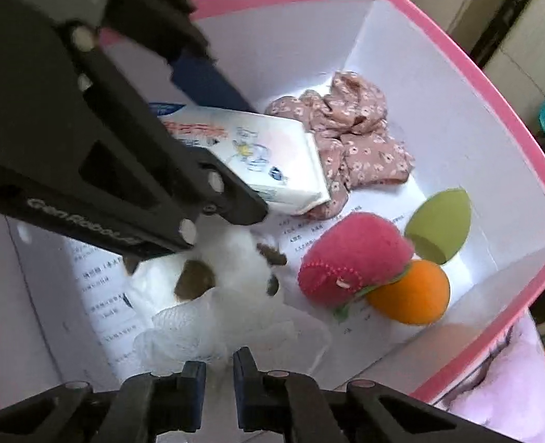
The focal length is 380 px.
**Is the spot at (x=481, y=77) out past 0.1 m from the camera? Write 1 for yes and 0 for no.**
1

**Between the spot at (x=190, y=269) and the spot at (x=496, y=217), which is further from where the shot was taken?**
The spot at (x=496, y=217), by depth.

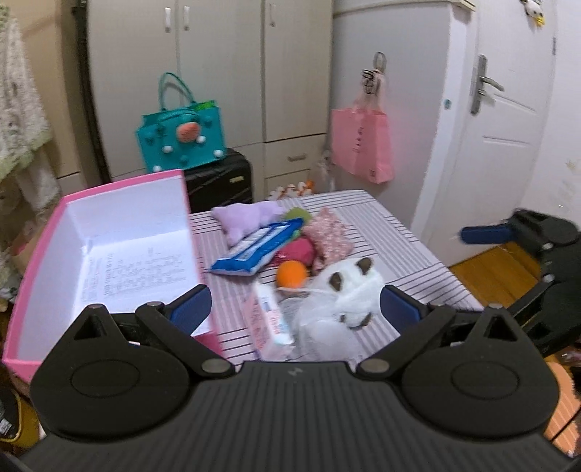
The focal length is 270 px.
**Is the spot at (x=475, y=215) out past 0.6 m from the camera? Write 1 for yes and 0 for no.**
1

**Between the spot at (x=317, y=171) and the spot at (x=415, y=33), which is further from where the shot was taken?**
The spot at (x=317, y=171), by depth.

